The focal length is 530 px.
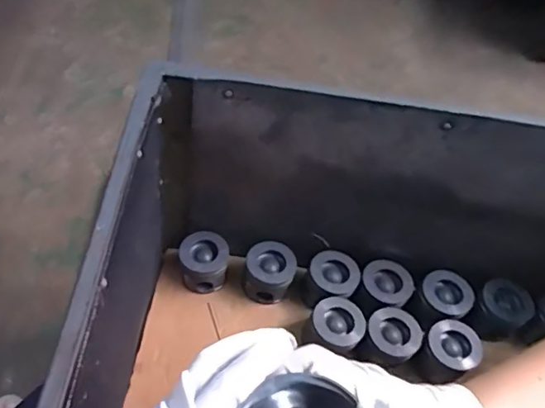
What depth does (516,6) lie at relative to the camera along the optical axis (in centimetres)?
200.9

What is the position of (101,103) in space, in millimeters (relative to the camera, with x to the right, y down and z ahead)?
(-519, -304, 1608)

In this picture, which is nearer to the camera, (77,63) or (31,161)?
(31,161)

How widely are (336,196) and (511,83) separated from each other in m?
1.129

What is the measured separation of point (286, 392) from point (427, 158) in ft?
1.731

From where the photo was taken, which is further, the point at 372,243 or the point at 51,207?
the point at 51,207

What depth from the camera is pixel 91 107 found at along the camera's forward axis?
1.602 meters

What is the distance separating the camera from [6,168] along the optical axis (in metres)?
1.342

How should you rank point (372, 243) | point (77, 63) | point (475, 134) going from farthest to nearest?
point (77, 63), point (372, 243), point (475, 134)

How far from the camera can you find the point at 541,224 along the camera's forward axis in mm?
849

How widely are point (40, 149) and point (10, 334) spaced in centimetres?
52.3

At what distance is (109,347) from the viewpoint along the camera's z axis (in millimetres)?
781

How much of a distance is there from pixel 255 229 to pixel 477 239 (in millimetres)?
352

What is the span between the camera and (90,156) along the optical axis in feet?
4.763

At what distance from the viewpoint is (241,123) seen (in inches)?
29.62

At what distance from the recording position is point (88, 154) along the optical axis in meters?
1.452

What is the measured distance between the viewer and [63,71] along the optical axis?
1.579m

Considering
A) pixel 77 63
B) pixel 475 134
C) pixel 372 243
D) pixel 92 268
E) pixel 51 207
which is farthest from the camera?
pixel 77 63

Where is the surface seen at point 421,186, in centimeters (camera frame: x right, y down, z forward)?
(21.1, -2.3, 81.4)

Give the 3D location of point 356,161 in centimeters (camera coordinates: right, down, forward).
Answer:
(11.4, -5.7, 78.1)

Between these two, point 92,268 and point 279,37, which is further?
point 279,37

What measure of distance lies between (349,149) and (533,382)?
1.475 feet
